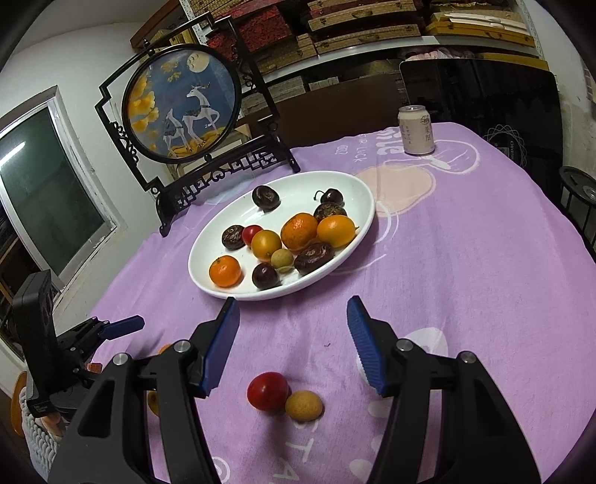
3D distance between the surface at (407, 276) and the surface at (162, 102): 59.4 cm
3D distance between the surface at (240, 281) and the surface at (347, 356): 15.4 cm
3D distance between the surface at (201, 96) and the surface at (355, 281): 51.4 cm
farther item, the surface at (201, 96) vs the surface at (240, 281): the surface at (201, 96)
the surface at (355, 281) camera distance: 21.4 cm
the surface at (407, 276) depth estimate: 19.1 cm
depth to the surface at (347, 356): 15.9 cm
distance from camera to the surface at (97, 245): 102.9 cm
